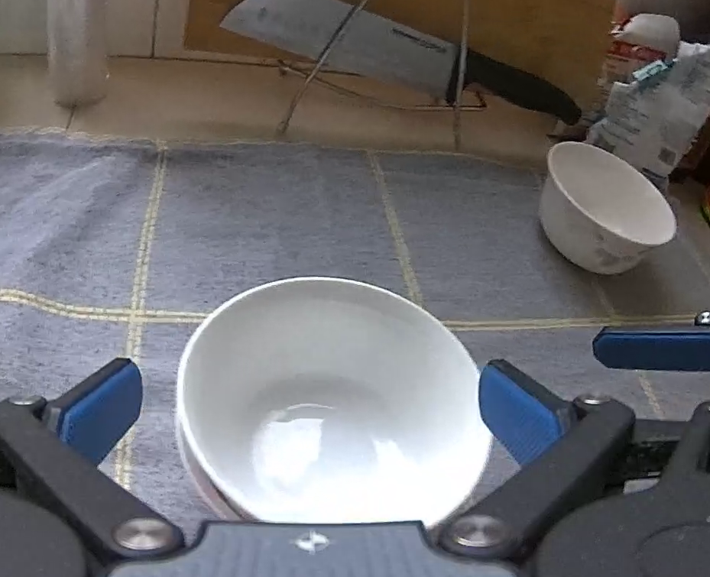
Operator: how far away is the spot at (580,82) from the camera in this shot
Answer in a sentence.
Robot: The estimated depth of the spot at (580,82) from the camera is 45.5 cm.
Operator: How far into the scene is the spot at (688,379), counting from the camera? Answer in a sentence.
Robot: The spot at (688,379) appears at a camera distance of 34.9 cm.
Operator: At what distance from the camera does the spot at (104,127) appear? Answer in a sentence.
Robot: The range from the camera to the spot at (104,127) is 36.6 cm.
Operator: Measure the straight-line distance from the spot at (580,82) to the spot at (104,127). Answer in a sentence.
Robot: A string stretched from the spot at (580,82) to the spot at (104,127) would measure 39.7 cm.
